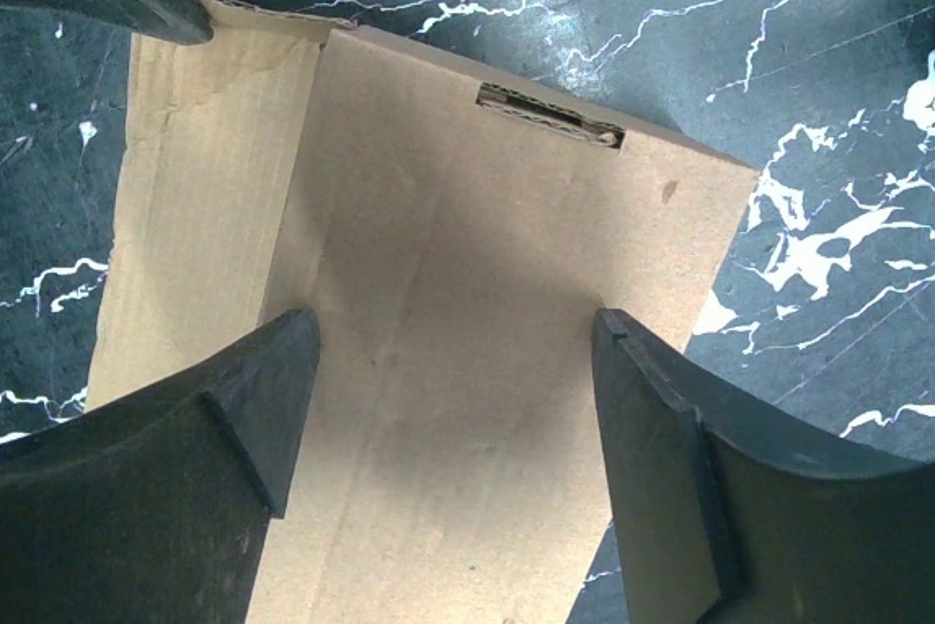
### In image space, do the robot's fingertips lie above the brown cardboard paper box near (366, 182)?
No

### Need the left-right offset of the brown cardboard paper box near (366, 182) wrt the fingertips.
Left: 0.6 inches

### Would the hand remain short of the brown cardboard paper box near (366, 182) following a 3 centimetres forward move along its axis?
No

